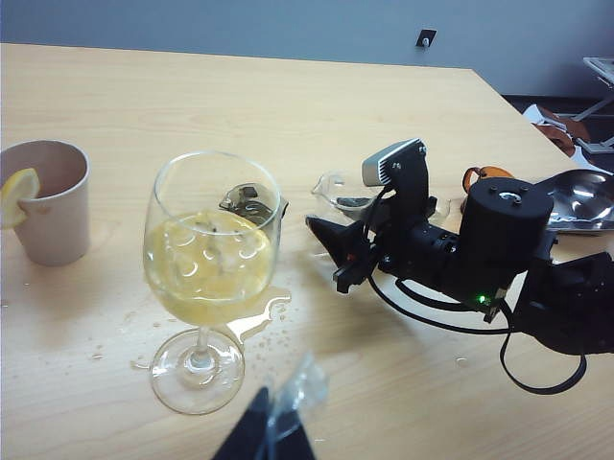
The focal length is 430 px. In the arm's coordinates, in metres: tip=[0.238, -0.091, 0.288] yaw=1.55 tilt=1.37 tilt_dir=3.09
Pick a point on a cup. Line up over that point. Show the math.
Cup: at (54, 234)
Where the gripper would land: below the image
Gap right in the image ≈ -0.182 m
Gap up in the image ≈ 0.224 m
Image right, in the arm's axes = (cos(yaw), sin(yaw)) = (cos(1.55), sin(1.55)) = (0.021, 1.000)
Image up, in the arm's axes = (-sin(yaw), cos(yaw)) = (-1.000, 0.021)
Move = gap right × image right + gap up × image up = -0.182 × (0.021, 1.000) + 0.224 × (-1.000, 0.021) = (-0.228, -0.177) m
Goal = tip + move = (0.238, -0.091) + (-0.228, -0.177) = (0.010, -0.268) m
Distance to move = √((-0.228)² + (-0.177)²) = 0.289 m
Lined up already (within 0.02 m)? 0.289 ≥ 0.02, so no
